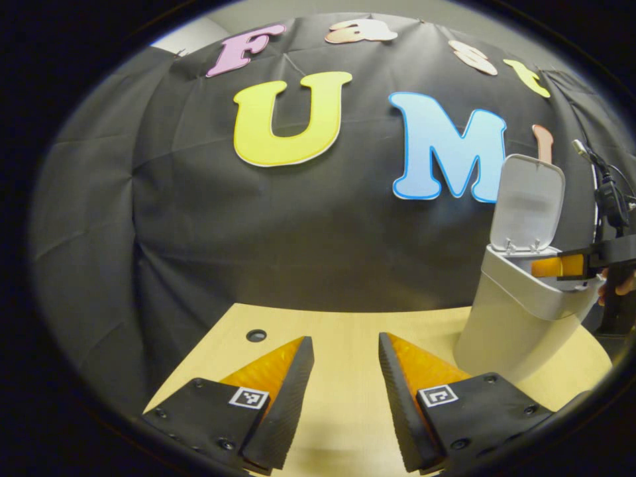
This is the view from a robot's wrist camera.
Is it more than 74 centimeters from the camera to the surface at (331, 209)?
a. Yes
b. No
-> b.
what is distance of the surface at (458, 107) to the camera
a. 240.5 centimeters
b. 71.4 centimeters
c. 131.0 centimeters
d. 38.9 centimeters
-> d.
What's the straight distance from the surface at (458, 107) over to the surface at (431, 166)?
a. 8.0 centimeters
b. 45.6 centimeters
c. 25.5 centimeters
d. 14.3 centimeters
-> c.
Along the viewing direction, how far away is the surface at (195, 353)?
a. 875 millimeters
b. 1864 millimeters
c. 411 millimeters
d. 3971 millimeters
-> c.
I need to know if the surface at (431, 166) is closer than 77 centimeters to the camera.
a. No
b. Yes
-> b.
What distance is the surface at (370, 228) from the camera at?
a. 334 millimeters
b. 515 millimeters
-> b.
